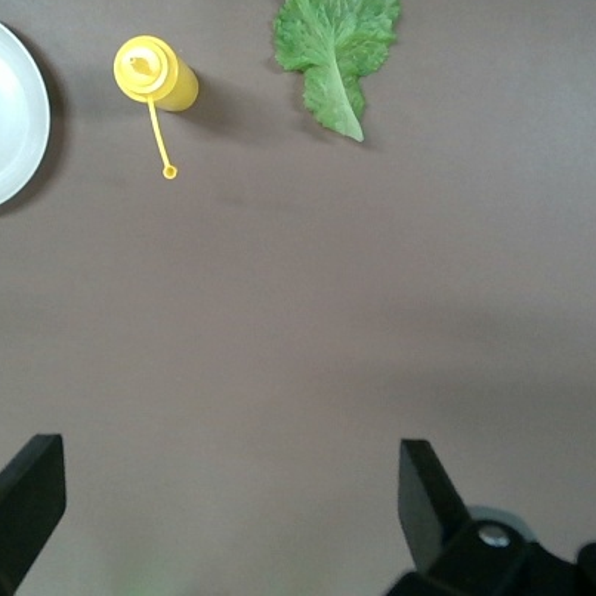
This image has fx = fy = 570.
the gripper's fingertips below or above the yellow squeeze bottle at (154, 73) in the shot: below
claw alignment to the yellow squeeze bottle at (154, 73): left 0.073 m; up 0.153 m
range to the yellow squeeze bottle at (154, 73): 0.412 m
